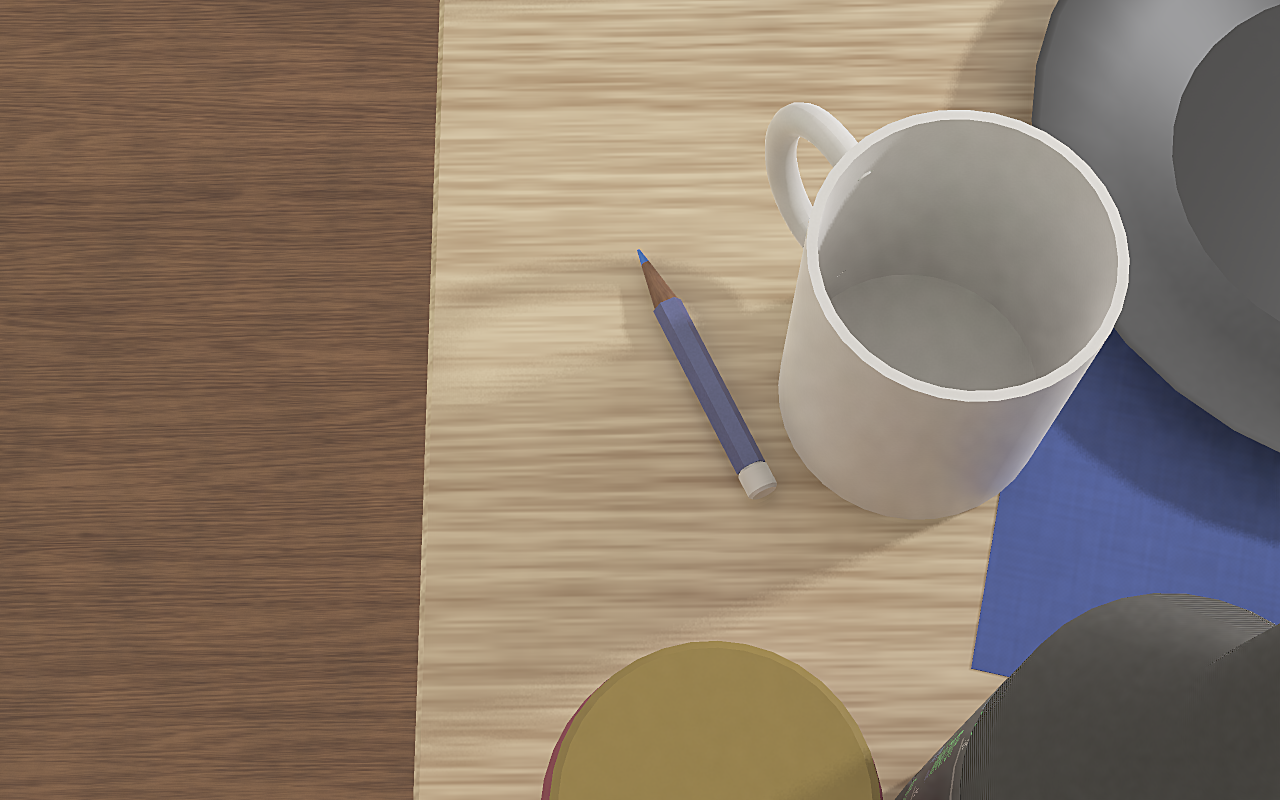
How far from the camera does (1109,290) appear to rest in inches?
18.60

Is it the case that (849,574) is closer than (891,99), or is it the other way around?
(849,574)

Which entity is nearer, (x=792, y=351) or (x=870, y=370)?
(x=870, y=370)

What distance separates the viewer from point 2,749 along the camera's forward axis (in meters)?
1.466

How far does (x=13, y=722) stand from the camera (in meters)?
1.474

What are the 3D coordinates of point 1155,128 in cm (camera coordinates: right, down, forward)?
(17.5, -9.2, 59.4)

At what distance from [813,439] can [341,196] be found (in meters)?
1.179

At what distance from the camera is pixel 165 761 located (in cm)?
146.2

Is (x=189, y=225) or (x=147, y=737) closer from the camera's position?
(x=147, y=737)

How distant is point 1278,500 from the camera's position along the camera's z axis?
55.4 centimetres

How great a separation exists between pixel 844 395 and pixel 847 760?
0.441 feet

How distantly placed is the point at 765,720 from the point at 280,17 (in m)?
1.458

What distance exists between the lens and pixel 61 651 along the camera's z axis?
149.5 cm

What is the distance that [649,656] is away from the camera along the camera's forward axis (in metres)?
0.387

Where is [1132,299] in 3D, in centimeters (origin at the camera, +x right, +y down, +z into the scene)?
(15.7, -3.2, 55.8)

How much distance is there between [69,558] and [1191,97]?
1175mm

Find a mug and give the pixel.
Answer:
(939, 300)

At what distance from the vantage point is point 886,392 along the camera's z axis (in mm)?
464
